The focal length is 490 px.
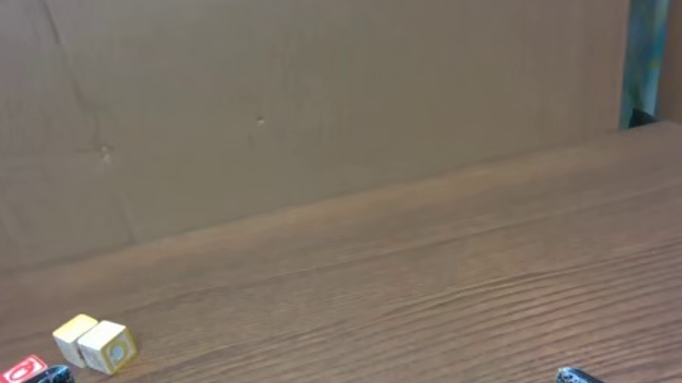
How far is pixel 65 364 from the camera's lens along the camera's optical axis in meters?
0.41

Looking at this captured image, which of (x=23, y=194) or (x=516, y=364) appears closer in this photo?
(x=516, y=364)

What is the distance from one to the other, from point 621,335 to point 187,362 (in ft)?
1.07

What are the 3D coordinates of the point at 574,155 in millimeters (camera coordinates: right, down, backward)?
(293, -45, -634)

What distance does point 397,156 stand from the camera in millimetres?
643

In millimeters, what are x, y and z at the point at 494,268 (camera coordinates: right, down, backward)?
(136, 68, -438)

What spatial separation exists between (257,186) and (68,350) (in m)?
0.29

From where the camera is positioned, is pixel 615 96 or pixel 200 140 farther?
pixel 615 96

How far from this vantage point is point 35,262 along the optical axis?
60.3 cm

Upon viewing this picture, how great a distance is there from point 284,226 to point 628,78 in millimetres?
493

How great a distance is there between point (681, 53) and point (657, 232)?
323mm

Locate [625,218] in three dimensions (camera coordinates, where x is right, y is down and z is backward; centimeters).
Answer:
(27.2, 2.7, -48.0)

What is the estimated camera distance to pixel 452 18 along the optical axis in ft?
1.95

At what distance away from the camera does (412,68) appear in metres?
0.61

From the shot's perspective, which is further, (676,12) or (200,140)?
(676,12)

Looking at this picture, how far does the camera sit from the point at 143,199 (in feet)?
1.97

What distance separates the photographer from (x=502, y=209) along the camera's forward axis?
53.6 cm

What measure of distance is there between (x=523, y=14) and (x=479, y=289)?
1.210 ft

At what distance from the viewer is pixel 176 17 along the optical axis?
1.761 ft

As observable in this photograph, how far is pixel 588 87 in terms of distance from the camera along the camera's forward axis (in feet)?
2.17

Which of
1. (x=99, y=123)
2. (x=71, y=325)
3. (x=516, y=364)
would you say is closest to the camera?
(x=516, y=364)

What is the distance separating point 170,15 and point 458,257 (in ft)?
1.31

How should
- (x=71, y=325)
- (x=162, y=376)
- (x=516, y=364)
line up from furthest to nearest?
(x=71, y=325), (x=162, y=376), (x=516, y=364)
